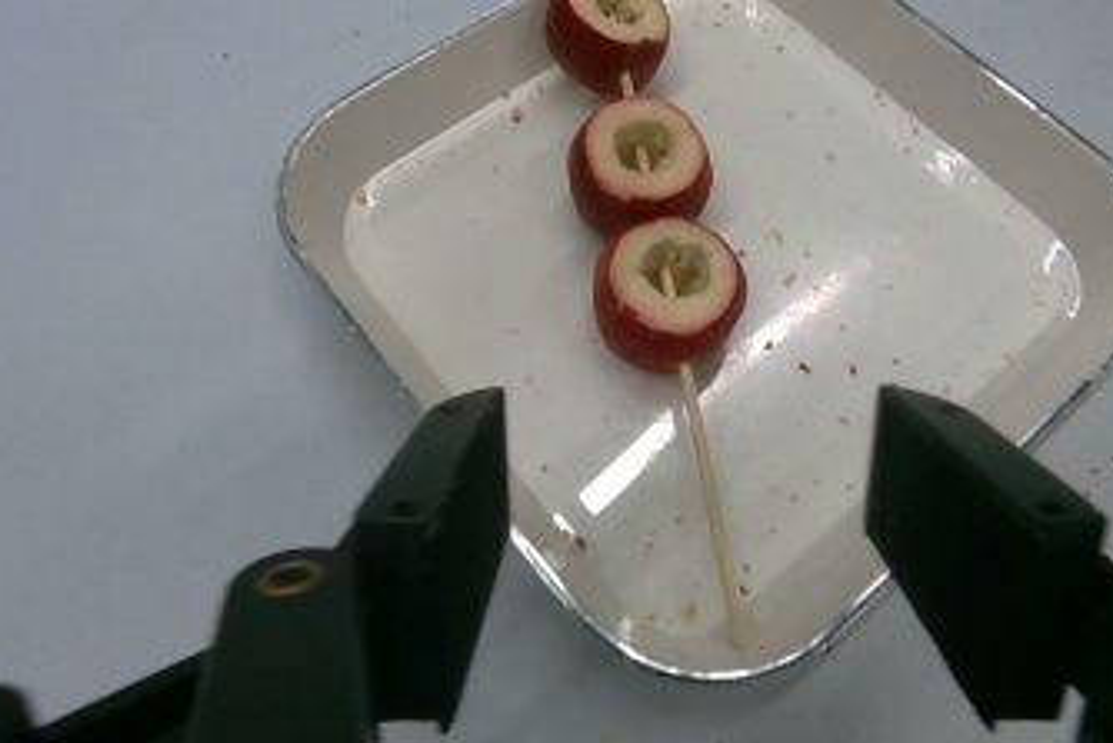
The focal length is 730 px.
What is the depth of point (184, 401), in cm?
15.4
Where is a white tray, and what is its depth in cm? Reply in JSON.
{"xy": [944, 234], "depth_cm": 16.9}
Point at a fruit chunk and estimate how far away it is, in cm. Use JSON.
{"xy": [664, 324], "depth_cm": 14.1}
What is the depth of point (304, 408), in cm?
15.4
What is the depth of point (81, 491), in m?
0.146
